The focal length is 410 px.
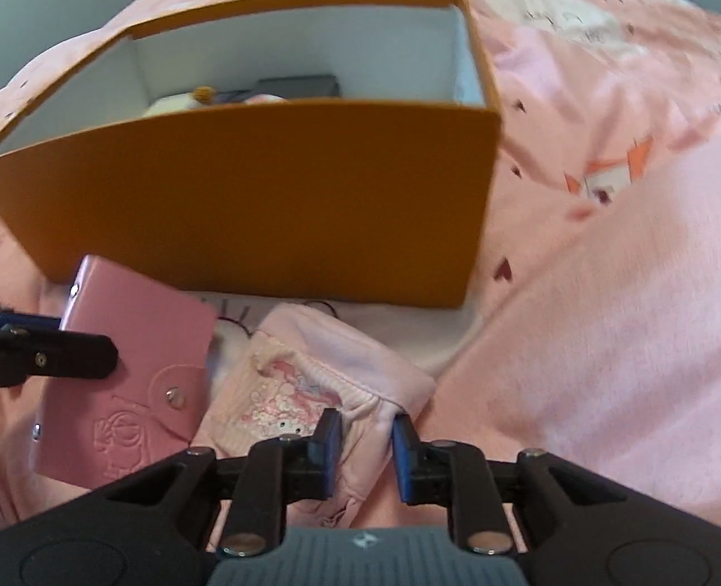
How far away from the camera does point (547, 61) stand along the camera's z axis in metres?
0.305

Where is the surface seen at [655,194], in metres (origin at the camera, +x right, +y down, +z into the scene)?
(0.150, -0.053, 0.170)

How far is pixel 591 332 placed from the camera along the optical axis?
0.514ft

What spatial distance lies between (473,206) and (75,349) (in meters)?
0.158

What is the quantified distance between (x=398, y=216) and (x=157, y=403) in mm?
126

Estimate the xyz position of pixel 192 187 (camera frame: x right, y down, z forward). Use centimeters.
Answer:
(-7.3, -4.7, 16.8)

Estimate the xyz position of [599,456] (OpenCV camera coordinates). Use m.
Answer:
(0.097, 0.065, 0.139)

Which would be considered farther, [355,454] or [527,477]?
[355,454]

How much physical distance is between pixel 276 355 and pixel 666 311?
154 mm

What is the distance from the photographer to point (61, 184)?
0.560ft

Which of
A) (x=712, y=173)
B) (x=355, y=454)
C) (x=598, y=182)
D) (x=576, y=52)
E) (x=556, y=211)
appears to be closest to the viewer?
(x=355, y=454)

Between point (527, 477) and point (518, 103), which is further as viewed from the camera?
point (518, 103)

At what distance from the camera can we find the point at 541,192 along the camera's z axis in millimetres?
240

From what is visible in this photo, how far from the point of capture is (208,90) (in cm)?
25.6

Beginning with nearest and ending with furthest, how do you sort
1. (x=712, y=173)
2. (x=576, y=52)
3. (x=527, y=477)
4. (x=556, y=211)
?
(x=527, y=477) < (x=712, y=173) < (x=556, y=211) < (x=576, y=52)

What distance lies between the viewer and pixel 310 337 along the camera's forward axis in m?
0.150

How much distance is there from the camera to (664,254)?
0.144 metres

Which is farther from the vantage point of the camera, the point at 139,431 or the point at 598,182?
the point at 598,182

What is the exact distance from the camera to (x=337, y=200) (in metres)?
0.166

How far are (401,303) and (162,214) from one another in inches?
5.04

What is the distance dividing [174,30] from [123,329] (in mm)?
292

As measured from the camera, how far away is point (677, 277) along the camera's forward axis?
0.134 m
